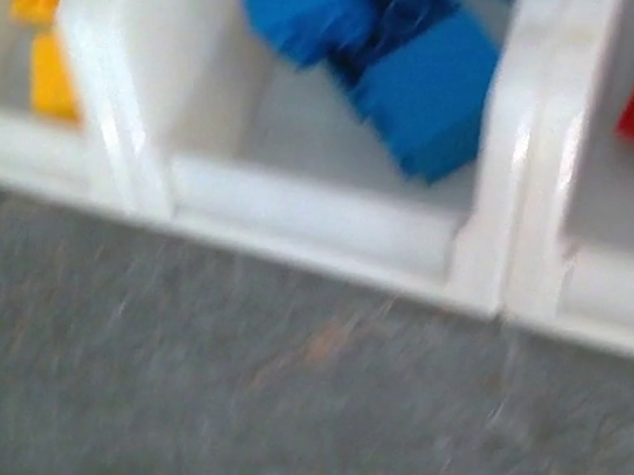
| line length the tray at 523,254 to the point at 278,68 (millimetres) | 134 |
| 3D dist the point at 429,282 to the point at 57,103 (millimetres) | 147 |
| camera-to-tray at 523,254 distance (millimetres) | 158 |
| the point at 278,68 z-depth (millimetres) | 254 |
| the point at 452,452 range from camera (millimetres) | 196 |
